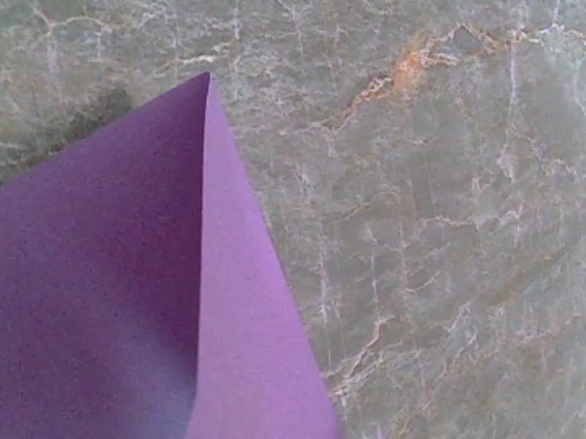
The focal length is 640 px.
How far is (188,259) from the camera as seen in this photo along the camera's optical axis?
0.121m

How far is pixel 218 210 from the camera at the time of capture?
0.421ft

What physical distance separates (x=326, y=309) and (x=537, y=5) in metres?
0.145

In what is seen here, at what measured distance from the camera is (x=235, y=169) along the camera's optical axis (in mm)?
137

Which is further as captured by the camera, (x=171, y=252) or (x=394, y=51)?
(x=394, y=51)

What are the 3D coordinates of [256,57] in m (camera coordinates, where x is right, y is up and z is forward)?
(-0.008, 0.035, 0.145)

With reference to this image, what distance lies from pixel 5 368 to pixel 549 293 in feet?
0.743

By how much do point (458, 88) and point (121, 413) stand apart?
5.67 inches

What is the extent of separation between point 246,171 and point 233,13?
0.033 metres

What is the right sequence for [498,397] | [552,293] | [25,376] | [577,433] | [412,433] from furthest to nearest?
1. [577,433]
2. [552,293]
3. [498,397]
4. [412,433]
5. [25,376]

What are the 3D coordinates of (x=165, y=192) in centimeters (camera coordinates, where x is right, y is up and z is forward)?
(-2.4, 0.5, 11.9)

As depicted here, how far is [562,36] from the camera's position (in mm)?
255

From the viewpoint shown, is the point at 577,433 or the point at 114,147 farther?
the point at 577,433

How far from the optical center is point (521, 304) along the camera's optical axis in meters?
0.250

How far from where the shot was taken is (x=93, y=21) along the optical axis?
0.116 metres

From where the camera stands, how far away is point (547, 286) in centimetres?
26.6

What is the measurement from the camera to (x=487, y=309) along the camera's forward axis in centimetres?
23.1

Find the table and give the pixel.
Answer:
(524, 213)
